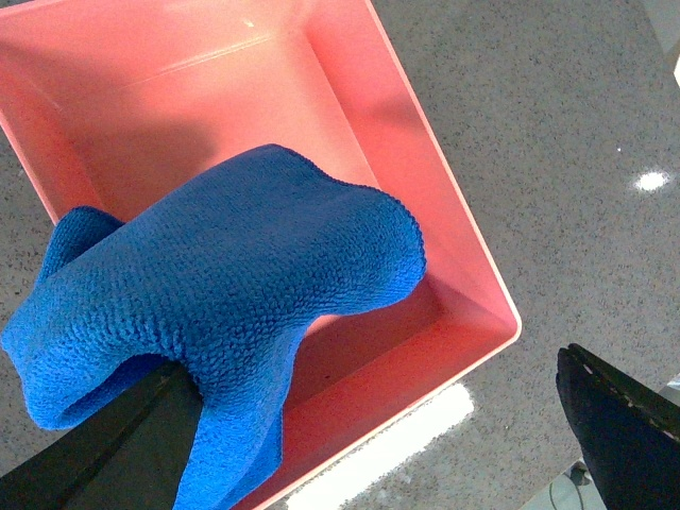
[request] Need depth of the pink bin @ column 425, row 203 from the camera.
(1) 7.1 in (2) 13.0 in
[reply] 2
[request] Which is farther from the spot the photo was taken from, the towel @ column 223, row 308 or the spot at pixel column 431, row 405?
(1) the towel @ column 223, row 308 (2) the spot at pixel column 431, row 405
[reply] 2
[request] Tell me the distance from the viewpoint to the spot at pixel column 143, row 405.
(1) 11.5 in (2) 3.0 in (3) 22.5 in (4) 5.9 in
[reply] 2
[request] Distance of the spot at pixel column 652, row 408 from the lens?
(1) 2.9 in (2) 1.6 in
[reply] 1
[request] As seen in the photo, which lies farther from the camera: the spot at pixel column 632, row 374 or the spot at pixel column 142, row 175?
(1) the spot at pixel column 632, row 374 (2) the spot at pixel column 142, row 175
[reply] 1
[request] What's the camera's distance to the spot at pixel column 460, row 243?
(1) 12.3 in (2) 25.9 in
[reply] 1
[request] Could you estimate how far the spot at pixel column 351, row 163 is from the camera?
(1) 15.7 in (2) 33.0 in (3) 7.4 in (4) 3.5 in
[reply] 1
